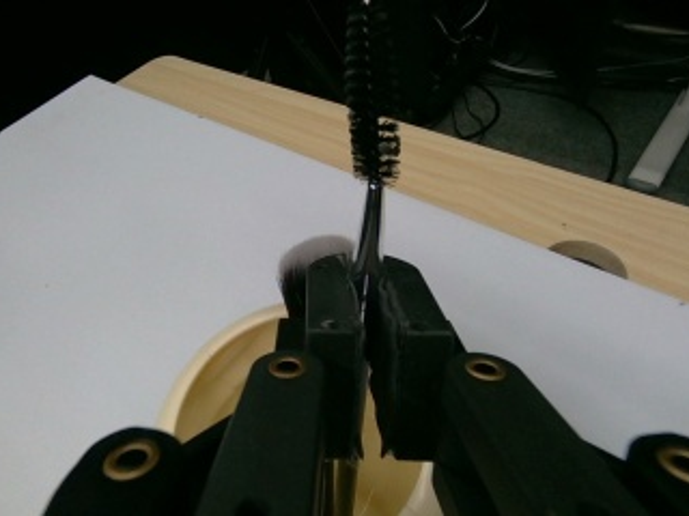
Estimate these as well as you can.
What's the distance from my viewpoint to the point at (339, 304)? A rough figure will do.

around 8 cm

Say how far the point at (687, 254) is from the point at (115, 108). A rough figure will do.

around 51 cm

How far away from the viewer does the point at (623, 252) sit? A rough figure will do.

around 31 cm

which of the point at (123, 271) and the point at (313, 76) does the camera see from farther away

the point at (313, 76)

